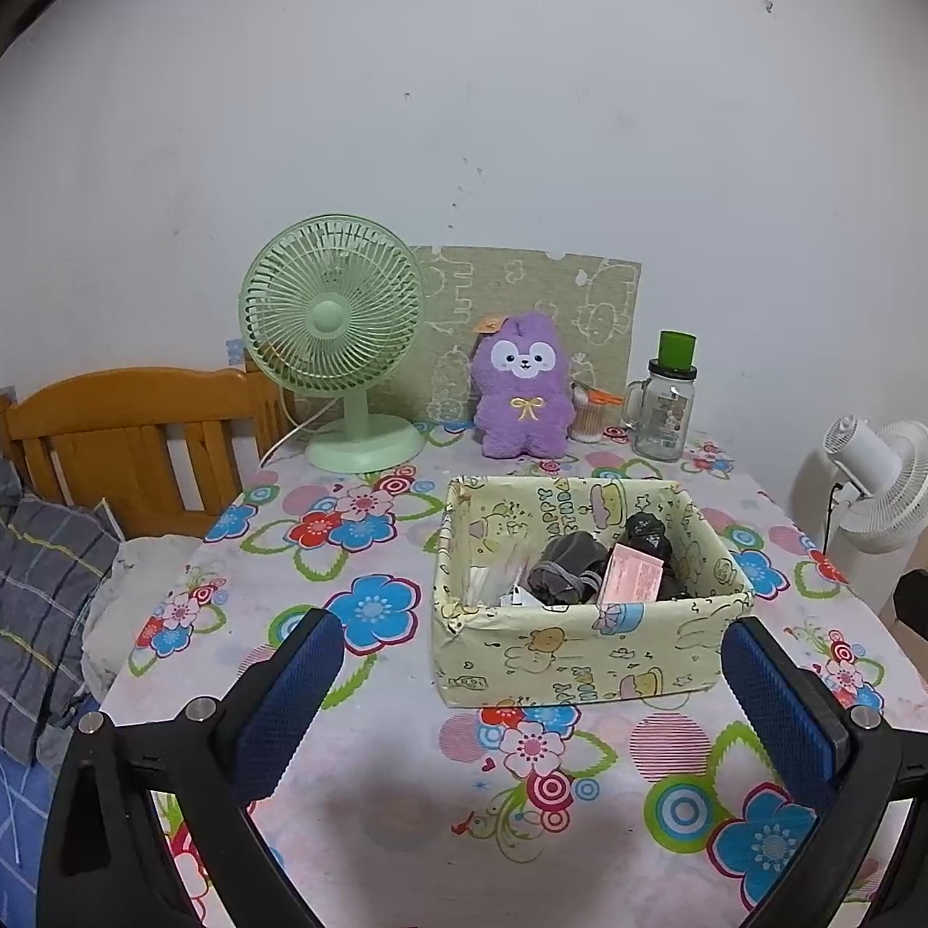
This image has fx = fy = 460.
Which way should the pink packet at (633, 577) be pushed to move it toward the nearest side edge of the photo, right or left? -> right
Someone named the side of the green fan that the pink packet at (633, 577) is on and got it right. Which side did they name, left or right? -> right
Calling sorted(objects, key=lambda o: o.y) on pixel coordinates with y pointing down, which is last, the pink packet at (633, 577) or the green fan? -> the pink packet
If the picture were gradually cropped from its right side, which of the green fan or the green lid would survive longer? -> the green fan
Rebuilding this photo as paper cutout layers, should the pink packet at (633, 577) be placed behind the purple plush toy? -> no
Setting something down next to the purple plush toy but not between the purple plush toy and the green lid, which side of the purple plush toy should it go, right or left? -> left
